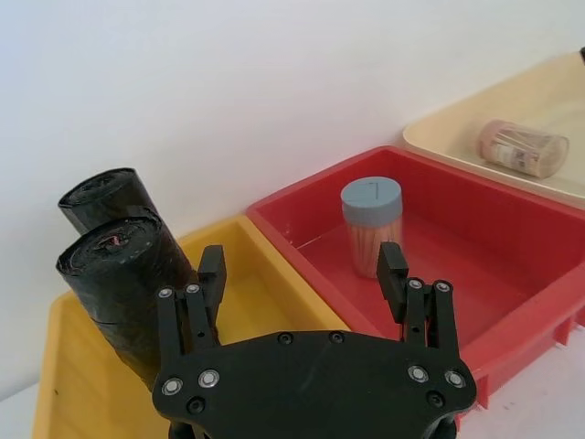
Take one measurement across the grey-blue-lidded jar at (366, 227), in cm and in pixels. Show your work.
Actual size ~ 4.5 cm
Edge pixels: (348, 229), (400, 224)
Apparent size = sqrt((400 - 348)**2 + (229 - 224)**2) = 52 px
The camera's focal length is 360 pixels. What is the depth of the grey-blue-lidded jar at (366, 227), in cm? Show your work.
Depth = focal length * actual size / apparent size = 360 * 4.5 / 52 = 31.2 cm
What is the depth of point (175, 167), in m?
0.32
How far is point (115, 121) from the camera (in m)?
0.28
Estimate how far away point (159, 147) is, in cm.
30.5
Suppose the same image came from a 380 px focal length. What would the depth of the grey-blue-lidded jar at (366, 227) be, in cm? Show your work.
Depth = focal length * actual size / apparent size = 380 * 4.5 / 52 = 32.9 cm
